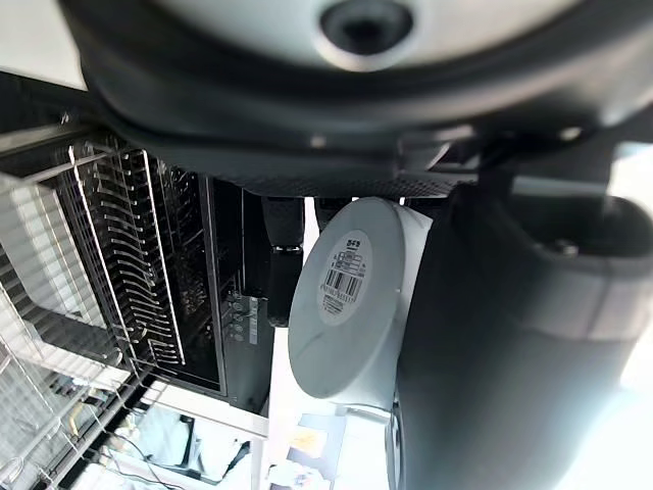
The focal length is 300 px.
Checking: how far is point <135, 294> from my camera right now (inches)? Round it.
About 21 in
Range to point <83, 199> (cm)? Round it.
About 40 cm
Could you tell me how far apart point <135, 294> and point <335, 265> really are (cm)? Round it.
About 58 cm
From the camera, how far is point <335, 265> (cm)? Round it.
About 9 cm
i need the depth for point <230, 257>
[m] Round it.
About 0.45 m
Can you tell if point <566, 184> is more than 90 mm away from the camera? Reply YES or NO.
NO
